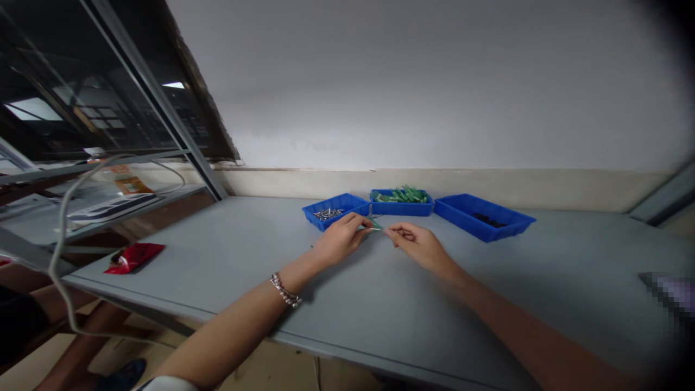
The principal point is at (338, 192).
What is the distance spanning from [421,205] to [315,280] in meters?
0.31

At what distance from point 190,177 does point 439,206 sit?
0.91 meters

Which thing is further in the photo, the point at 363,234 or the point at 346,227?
the point at 363,234

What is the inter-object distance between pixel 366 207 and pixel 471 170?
285 millimetres

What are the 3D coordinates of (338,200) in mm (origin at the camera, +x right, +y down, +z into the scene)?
(0, 31, 466)

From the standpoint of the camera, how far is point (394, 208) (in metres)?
0.41

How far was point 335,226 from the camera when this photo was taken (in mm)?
254

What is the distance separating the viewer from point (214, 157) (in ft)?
1.96

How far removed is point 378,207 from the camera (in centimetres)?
41.8

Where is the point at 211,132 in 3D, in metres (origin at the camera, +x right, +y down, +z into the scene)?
(-0.410, -0.250, 0.538)

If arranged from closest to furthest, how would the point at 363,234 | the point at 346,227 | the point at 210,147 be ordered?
the point at 346,227 → the point at 363,234 → the point at 210,147

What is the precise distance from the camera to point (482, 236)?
32.0 centimetres

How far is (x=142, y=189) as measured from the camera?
1.817 feet

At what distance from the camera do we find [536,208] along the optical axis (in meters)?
0.41

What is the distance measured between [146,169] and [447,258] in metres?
1.17

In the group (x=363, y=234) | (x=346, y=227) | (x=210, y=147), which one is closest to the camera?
(x=346, y=227)

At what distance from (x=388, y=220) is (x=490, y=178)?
278 millimetres

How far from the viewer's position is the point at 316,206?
16.81 inches

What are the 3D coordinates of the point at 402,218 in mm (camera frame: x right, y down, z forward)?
(159, 89, 417)

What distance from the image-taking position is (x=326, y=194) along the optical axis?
55.4cm

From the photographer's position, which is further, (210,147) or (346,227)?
(210,147)

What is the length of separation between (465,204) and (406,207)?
5.73 inches
